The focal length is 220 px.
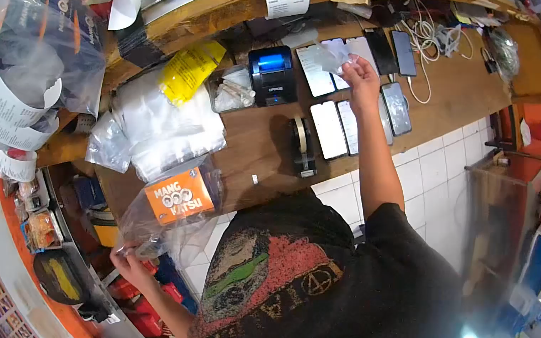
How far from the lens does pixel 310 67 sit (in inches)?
22.76

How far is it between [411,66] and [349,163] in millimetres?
405

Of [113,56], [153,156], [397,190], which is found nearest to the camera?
[113,56]

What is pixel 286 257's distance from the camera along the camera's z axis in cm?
26.3

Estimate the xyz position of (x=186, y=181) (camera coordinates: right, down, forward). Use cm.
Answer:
(-20.9, 3.2, 52.0)

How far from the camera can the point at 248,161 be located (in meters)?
0.65

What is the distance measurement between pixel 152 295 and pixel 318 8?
0.89m

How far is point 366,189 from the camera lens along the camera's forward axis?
1.364ft

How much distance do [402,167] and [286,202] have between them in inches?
52.95

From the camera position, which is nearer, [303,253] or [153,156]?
[303,253]

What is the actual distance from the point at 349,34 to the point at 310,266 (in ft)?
2.12

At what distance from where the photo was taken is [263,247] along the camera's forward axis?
1.073 ft

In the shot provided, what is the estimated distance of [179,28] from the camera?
21.8 centimetres

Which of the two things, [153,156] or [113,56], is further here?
[153,156]

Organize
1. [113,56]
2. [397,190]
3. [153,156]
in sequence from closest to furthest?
[113,56] < [397,190] < [153,156]

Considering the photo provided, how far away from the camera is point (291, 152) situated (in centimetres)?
61.9

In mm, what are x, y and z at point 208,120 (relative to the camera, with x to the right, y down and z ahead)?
(-180, -139, 608)

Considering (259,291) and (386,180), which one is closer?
(259,291)

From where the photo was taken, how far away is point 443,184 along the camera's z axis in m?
1.47

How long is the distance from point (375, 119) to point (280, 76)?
263 millimetres

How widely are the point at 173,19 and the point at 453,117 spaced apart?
0.86 meters

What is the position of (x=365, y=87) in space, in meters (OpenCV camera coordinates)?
(0.202, -0.172, 0.412)

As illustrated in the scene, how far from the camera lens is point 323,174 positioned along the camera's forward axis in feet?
2.11
